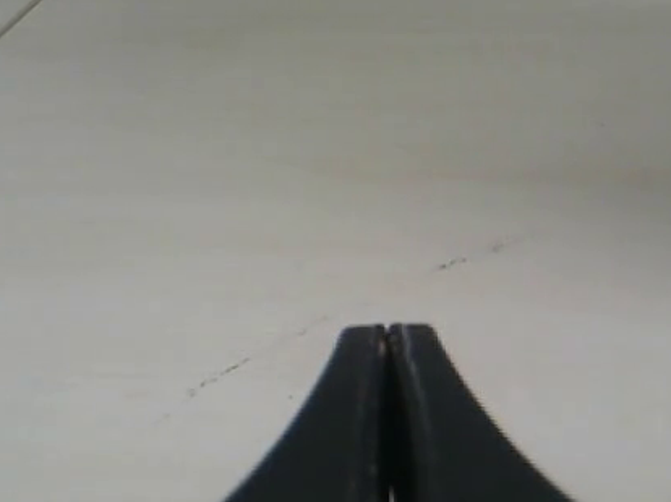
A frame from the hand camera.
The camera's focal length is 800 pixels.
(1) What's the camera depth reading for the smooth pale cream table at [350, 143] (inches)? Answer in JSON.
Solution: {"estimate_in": 18.3}
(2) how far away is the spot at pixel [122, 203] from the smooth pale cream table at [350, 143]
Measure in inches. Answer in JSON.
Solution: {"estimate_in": 5.2}
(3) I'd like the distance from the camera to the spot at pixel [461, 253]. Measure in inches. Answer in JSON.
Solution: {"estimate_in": 15.2}
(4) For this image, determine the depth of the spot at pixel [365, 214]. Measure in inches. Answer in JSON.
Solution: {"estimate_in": 16.3}
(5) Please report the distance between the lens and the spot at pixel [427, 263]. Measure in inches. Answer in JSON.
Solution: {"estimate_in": 15.0}
